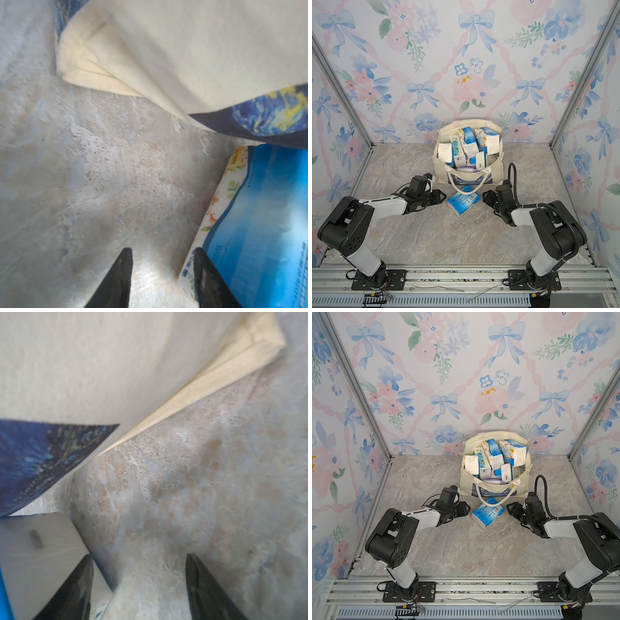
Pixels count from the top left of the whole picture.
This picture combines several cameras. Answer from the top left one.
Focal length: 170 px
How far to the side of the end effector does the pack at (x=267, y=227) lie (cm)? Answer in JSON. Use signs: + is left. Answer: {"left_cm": -6.5}
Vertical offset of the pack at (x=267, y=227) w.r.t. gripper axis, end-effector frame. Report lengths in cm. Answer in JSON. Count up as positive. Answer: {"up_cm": 0.3}
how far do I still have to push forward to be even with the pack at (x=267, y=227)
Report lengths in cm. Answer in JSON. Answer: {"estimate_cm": 1.5}
